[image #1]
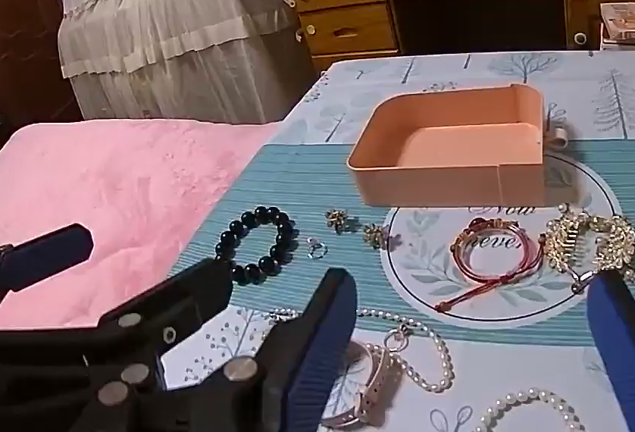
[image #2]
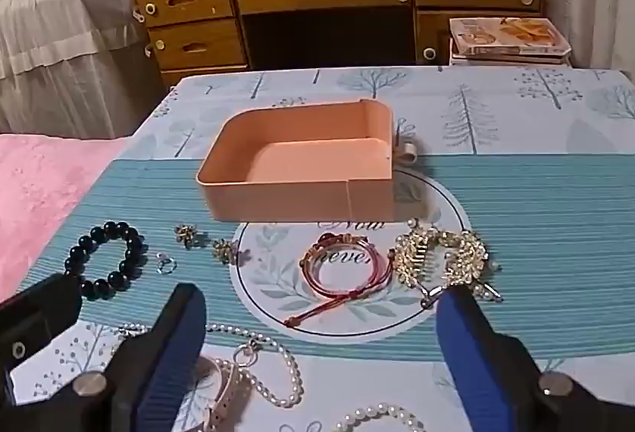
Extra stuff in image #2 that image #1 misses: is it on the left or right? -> right
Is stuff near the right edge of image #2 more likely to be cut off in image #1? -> yes
